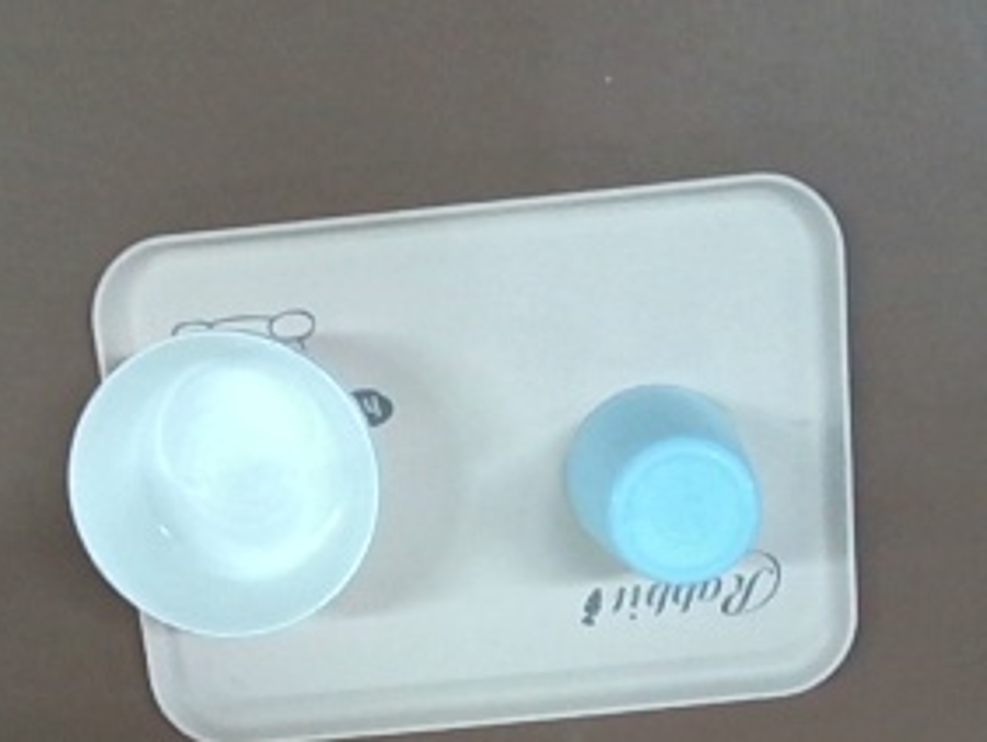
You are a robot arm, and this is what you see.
Say someone nudges the light blue cup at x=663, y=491 straight away from the middle of the picture. Would it slide right or left?
(A) right (B) left
A
Suppose the picture is shown in a mirror. Does the white bowl at x=222, y=456 then appear on the right?
(A) no (B) yes
B
